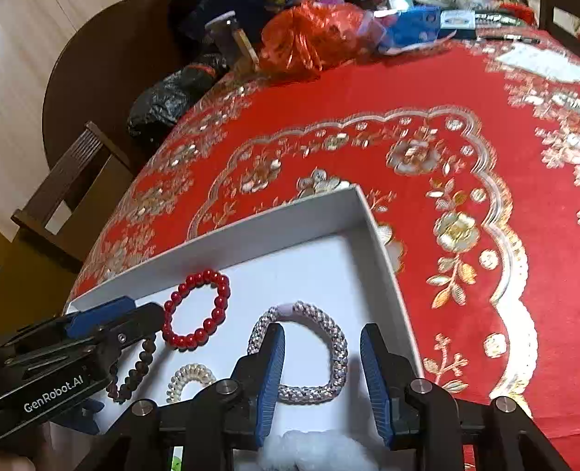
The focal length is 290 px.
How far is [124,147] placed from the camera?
0.810m

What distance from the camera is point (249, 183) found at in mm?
286

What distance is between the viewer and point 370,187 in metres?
0.209

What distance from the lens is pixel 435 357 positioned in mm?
117

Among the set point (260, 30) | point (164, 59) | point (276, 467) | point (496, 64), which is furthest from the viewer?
point (164, 59)

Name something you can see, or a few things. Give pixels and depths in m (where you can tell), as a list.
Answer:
- brown bead bracelet (134, 370)
- red bead bracelet (197, 309)
- silver braided bangle (301, 350)
- red plastic bag (310, 39): 0.412 m
- white fluffy scrunchie (315, 463): 0.073 m
- shallow white box (384, 266)

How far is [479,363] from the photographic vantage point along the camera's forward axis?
0.104 meters

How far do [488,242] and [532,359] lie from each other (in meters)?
0.075

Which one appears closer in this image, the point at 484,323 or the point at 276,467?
the point at 276,467

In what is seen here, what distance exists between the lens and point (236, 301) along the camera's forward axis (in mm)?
191

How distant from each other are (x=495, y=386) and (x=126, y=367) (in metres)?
0.266

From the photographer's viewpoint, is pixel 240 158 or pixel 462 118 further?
pixel 240 158

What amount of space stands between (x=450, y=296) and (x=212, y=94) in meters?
0.690

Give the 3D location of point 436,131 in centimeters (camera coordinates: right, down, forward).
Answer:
(12.9, -9.8, 22.2)

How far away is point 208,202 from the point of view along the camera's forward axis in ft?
0.973

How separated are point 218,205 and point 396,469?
0.265m

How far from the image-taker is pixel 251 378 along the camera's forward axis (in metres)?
0.085

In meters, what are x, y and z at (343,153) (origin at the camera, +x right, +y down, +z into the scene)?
(0.048, -0.075, 0.251)
